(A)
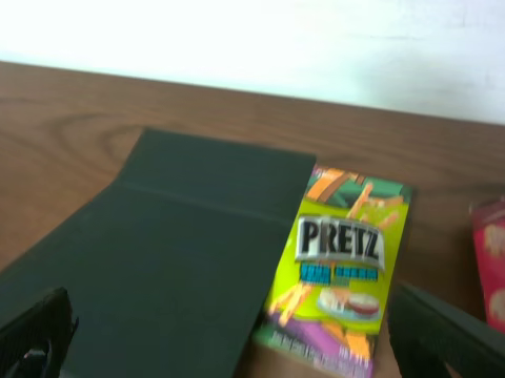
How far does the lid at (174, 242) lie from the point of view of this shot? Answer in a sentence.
It's 28.3 cm away.

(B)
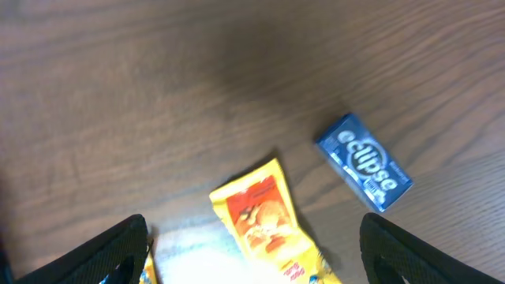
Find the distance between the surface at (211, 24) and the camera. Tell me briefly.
Roughly 22.7 cm.

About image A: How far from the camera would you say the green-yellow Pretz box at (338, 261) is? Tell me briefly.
Depth: 25.3 cm.

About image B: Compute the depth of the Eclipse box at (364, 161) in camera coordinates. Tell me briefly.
Roughly 20.5 cm from the viewpoint.

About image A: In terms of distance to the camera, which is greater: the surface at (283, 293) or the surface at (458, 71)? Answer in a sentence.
The farther one is the surface at (458, 71).

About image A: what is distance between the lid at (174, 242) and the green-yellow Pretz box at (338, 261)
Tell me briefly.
Around 13.1 cm.

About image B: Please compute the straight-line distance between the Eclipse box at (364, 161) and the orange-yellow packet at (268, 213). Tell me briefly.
roughly 8.8 cm

